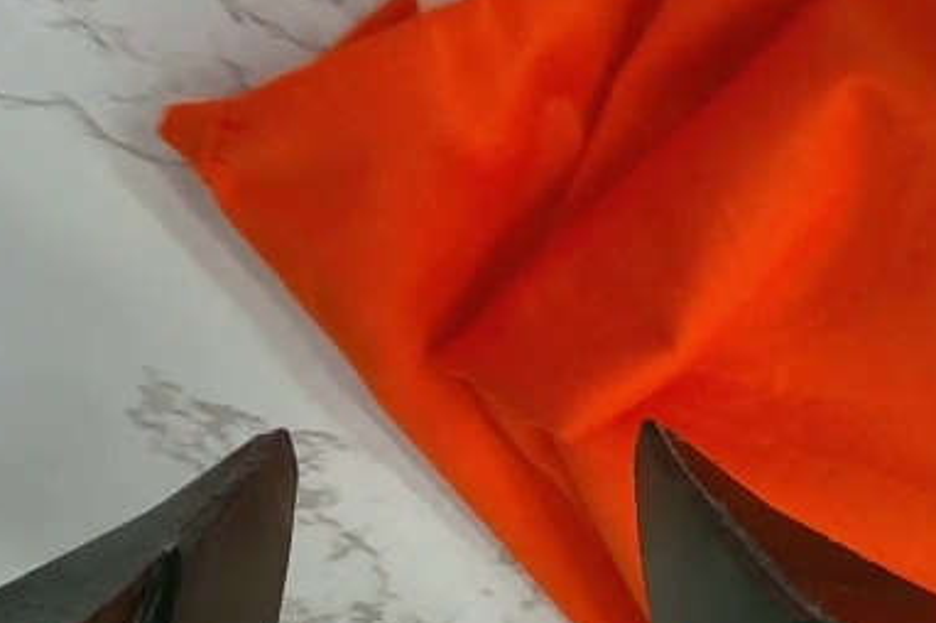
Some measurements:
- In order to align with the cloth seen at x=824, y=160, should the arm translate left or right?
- right
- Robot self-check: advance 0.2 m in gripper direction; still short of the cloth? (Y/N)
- N
